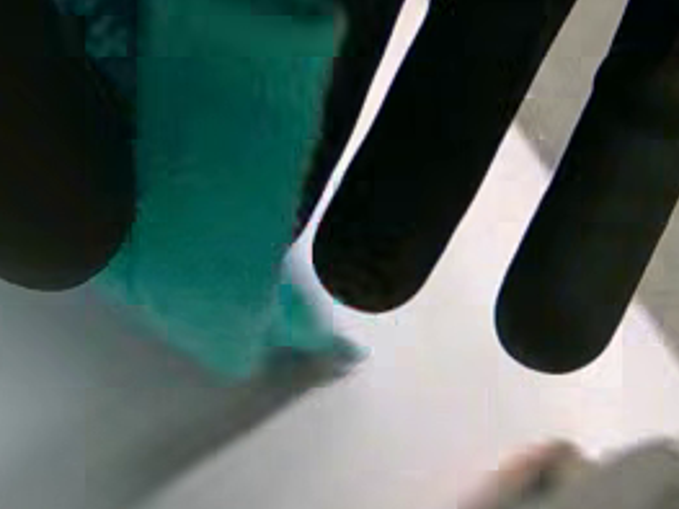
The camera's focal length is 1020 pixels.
The estimated depth of pixel (40, 471) from the camera is 34 cm.
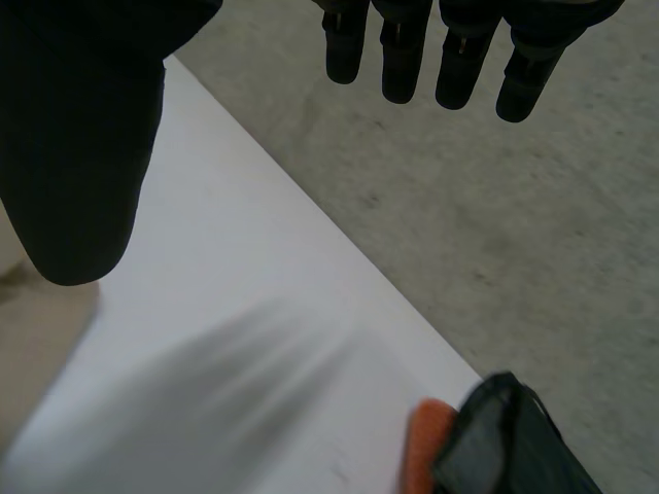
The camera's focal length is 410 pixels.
The estimated depth of pixel (421, 359) from the camera is 53 cm.
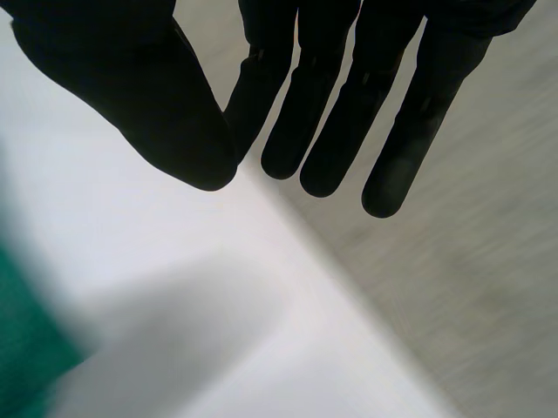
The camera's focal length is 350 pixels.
The estimated depth of pixel (200, 262) from the camera is 36 cm.
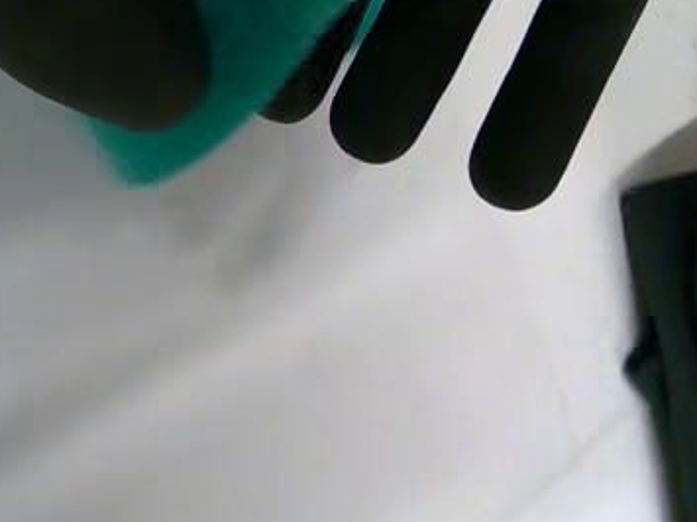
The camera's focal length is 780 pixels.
The estimated depth of pixel (244, 305) from the camera is 22 cm.
